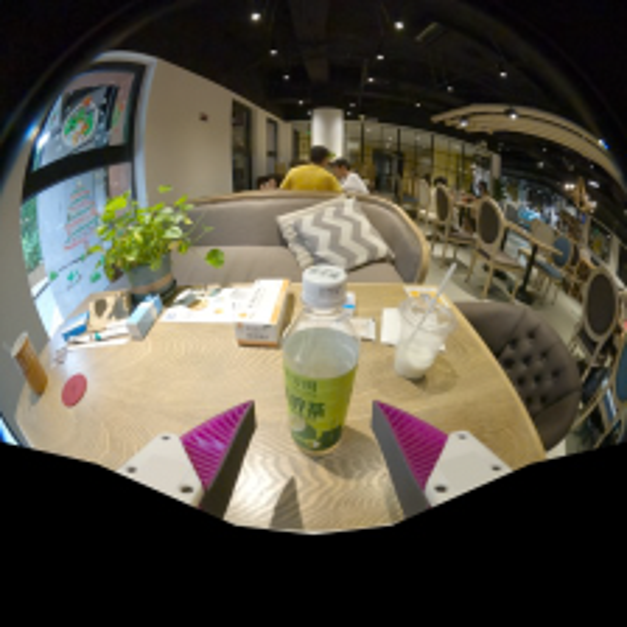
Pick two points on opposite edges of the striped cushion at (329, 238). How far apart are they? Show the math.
Physical span ≈ 43.4 cm
Edge pixels: (292, 250), (369, 226)
Span in pixels = sqrt((369 - 292)^2 + (250 - 226)^2) = 81 px
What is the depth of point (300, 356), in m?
0.179
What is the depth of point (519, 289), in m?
2.020
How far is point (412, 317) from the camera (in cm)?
31.2
